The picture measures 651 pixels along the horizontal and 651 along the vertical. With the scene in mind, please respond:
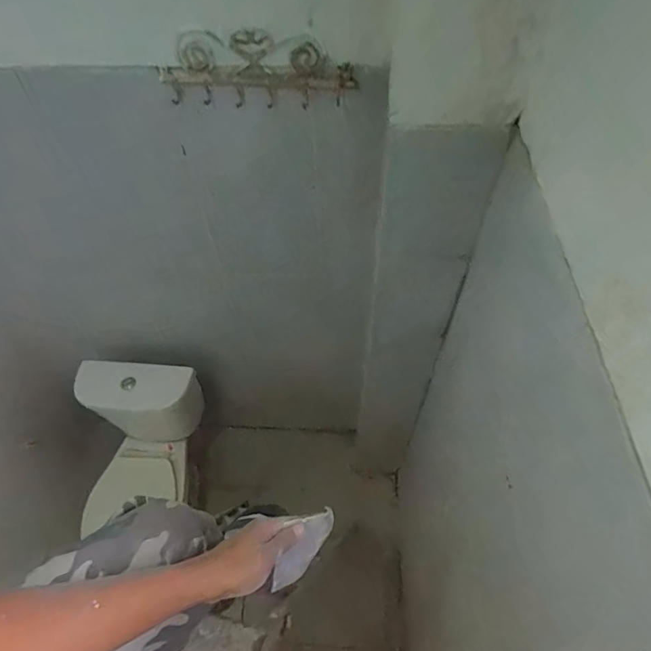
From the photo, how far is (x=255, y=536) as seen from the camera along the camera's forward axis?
19.93 inches

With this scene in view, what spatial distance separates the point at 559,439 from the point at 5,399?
1944 millimetres

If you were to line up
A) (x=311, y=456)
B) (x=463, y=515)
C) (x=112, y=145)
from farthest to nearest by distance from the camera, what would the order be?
1. (x=311, y=456)
2. (x=463, y=515)
3. (x=112, y=145)

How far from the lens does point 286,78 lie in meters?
0.860

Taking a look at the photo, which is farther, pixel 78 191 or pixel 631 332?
pixel 78 191

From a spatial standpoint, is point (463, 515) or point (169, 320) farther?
point (463, 515)

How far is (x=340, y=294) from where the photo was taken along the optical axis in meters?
1.604

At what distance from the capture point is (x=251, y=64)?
2.757 feet

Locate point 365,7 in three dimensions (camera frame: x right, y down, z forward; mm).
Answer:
(62, -497, 705)

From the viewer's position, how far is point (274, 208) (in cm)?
123.4

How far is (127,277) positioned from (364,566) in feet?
5.057

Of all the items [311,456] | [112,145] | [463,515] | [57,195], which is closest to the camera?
[112,145]

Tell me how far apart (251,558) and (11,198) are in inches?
42.76

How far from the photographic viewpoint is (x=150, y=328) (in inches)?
62.81

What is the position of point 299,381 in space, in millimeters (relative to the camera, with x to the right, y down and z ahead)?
(-119, 252, 2012)

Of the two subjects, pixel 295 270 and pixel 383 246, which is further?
pixel 295 270

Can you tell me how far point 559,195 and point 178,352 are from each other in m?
1.409

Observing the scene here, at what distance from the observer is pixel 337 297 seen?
1607 millimetres

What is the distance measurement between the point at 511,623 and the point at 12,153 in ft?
7.064

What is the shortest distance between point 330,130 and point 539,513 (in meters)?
1.588

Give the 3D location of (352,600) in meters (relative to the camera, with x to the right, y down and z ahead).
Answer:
(0.114, 1.167, 1.904)

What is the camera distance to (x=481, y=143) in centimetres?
76.2

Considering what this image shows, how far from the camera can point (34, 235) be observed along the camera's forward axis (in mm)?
1220
